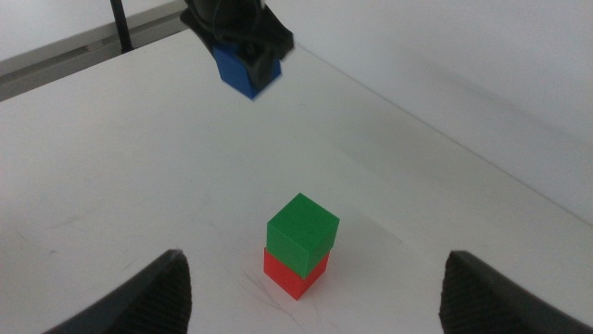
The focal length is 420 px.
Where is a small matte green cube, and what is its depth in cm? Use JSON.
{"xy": [303, 225], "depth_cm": 38.2}
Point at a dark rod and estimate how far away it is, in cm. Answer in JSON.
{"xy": [118, 17], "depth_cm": 75.7}
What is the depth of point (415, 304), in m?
0.452
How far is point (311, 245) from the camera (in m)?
0.370
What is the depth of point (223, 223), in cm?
50.4
